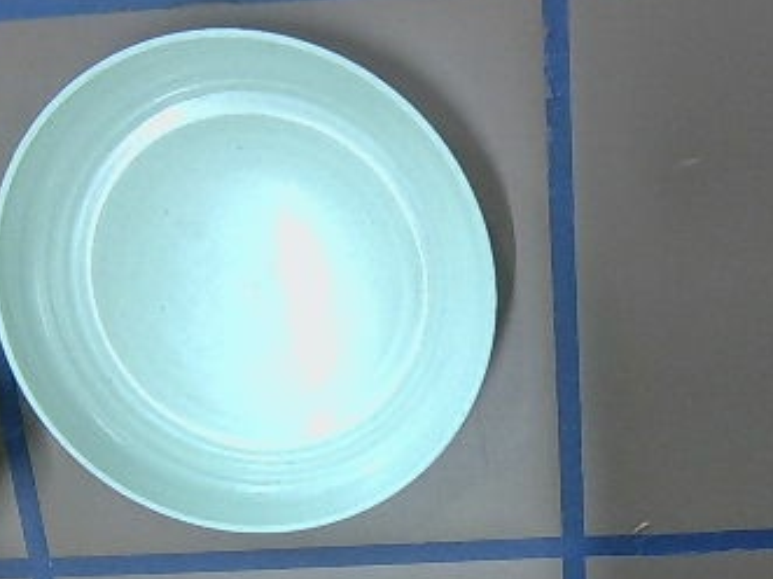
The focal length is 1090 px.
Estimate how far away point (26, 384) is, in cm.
43.3
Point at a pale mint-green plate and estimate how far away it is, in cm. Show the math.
Pixel: (244, 274)
Endpoints: (241, 31), (241, 528)
Size in pixels = 528 − 31 = 497 px
Actual size ≈ 19.6 cm
Depth = focal length × actual size / size in pixels = 1090 × 19.6 / 497 = 43.0 cm
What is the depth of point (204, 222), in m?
0.43
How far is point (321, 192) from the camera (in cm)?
42.7
